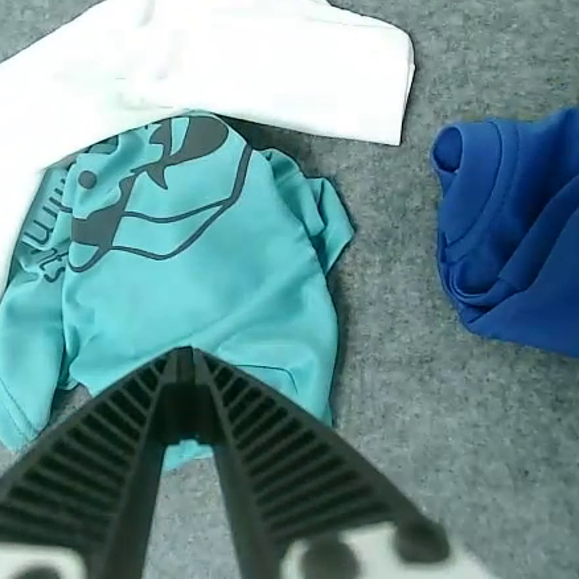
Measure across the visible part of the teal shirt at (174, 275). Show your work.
Real size ≈ 17.3 cm
Endpoints: (5, 290), (334, 261)
Apparent size = sqrt((334 - 5)^2 + (290 - 261)^2) = 330 px
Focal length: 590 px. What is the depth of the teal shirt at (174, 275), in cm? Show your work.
Distance = focal length * real size / apparent size = 590 * 17.3 / 330 = 30.9 cm
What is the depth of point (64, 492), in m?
0.088
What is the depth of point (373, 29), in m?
0.306
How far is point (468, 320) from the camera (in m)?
0.276
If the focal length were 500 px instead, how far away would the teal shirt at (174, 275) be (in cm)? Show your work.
Distance = focal length * real size / apparent size = 500 * 17.3 / 330 = 26.2 cm
